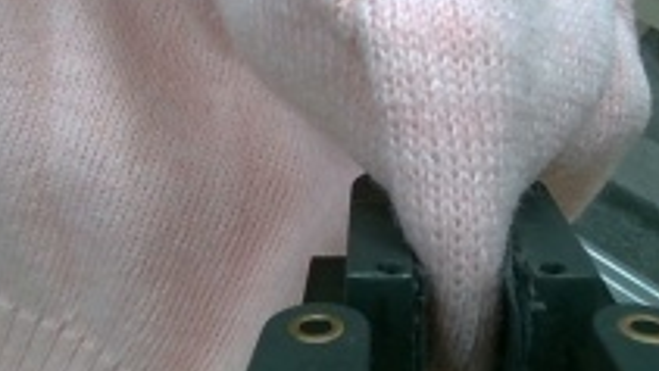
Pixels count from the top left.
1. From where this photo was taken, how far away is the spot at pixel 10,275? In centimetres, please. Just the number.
17.2
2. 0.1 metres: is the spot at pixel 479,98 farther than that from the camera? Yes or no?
no
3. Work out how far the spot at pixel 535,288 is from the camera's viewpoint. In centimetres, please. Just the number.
7.8
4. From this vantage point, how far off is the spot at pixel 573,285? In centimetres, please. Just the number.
7.7
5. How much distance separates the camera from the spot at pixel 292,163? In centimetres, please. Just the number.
13.4
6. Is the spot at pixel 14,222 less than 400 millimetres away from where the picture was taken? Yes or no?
yes
